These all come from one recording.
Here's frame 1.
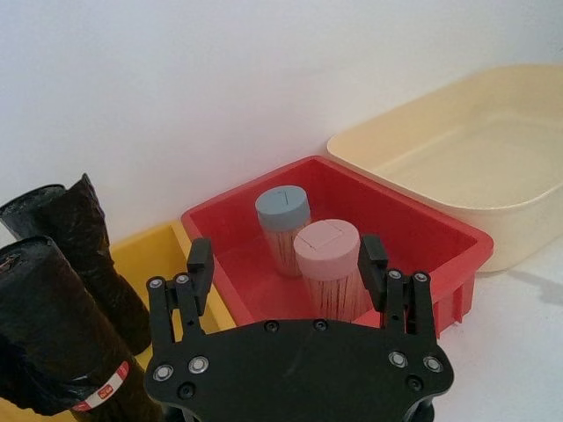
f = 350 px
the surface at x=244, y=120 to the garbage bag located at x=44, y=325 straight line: 28.2 cm
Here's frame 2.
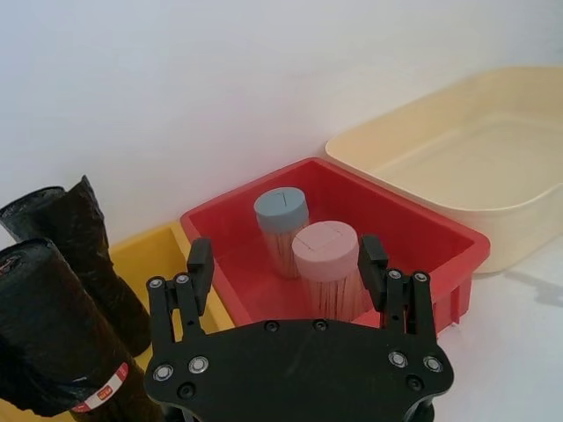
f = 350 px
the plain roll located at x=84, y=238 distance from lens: 25.7 cm
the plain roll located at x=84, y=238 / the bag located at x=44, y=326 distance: 9.9 cm
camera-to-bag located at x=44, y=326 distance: 17.1 cm
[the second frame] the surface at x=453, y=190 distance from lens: 41.8 cm
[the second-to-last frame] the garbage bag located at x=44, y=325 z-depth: 16.9 cm
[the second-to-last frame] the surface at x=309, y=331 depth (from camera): 10.9 cm
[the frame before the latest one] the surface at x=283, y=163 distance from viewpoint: 43.1 cm
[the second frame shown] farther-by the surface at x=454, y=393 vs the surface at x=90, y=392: 3.5 cm
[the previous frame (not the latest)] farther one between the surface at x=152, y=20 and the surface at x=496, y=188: the surface at x=496, y=188
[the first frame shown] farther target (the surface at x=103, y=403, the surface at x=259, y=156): the surface at x=259, y=156
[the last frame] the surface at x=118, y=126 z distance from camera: 33.4 cm
